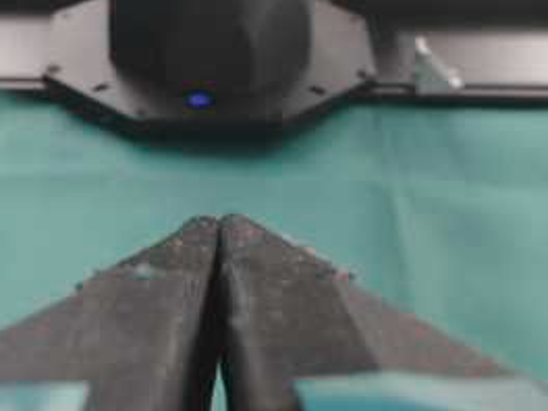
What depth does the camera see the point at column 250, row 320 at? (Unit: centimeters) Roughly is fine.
12 centimeters or so.
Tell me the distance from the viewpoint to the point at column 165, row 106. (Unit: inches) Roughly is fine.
29 inches, roughly.
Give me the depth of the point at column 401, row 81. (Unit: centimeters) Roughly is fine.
The point at column 401, row 81 sits about 81 centimeters away.
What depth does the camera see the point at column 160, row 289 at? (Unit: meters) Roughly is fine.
Around 0.13 meters.
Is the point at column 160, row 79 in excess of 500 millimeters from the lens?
yes
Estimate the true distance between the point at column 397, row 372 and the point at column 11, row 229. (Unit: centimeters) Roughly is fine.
Estimated: 57 centimeters.
